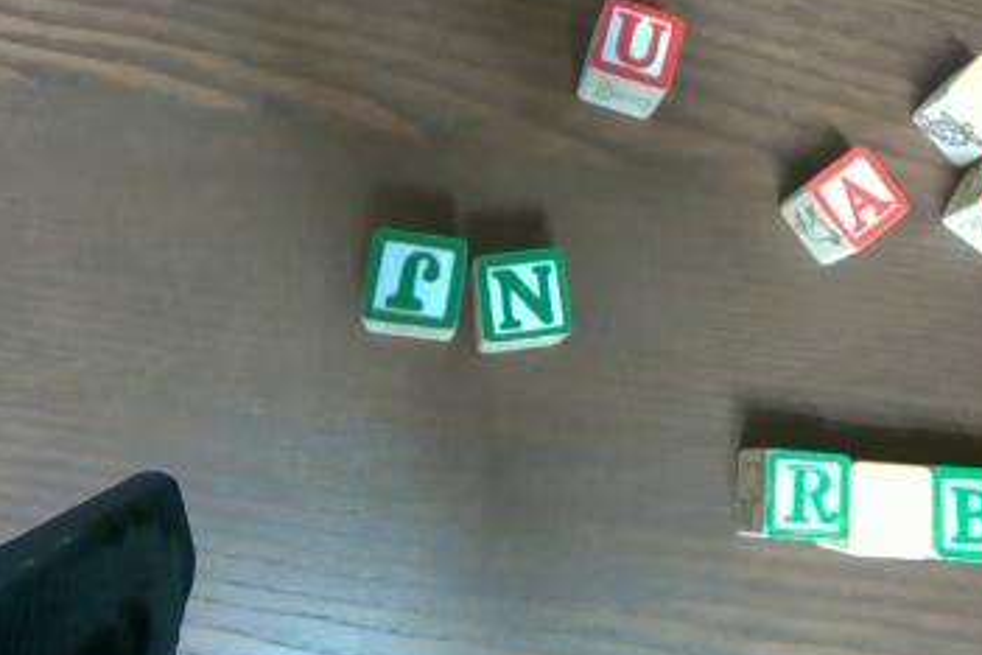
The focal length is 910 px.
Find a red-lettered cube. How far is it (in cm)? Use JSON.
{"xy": [636, 40], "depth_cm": 33.0}
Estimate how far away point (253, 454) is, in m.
0.297
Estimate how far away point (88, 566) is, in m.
0.082
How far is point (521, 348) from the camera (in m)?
0.315
